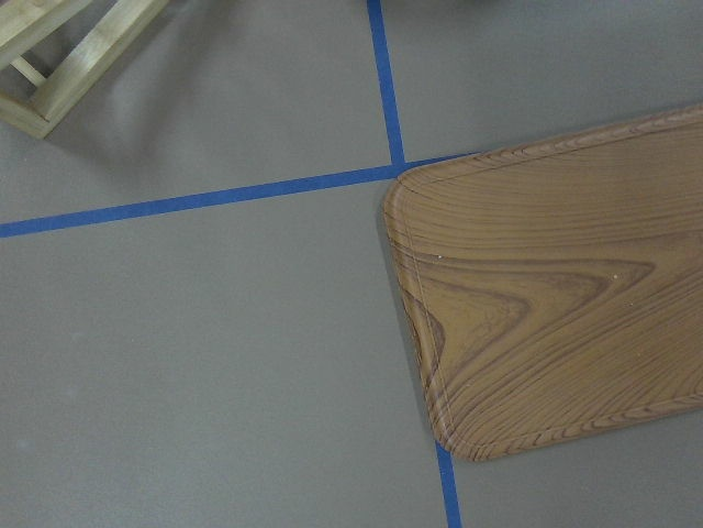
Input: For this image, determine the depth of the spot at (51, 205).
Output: 372 millimetres
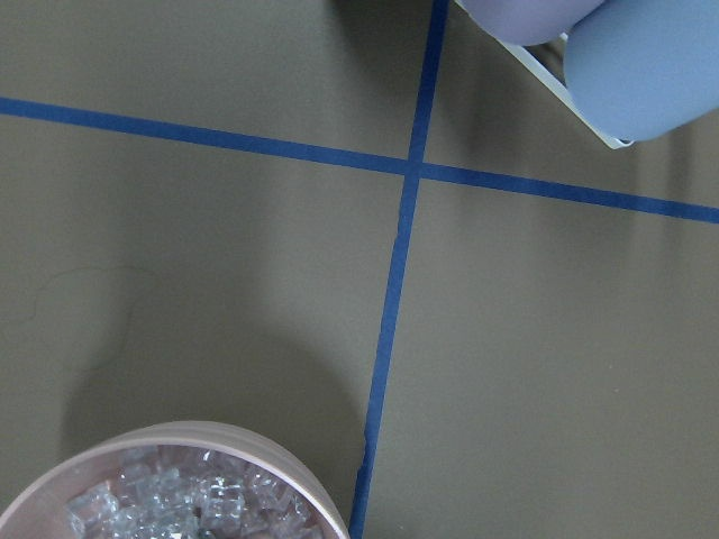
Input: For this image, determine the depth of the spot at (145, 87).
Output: 323 millimetres
